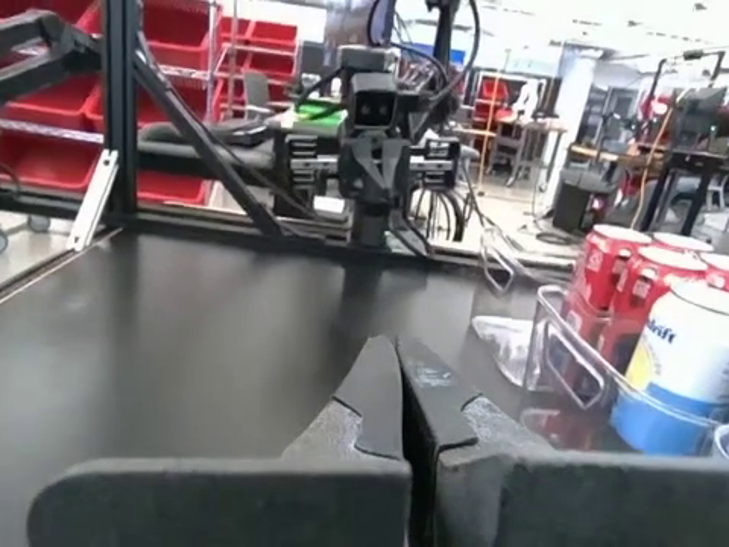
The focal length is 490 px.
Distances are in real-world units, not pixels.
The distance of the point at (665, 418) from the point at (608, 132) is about 4610 millimetres.
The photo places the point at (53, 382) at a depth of 336 millimetres.
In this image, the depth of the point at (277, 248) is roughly 701 millimetres.
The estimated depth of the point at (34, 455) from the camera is 273 millimetres.
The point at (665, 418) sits 355 millimetres from the camera.
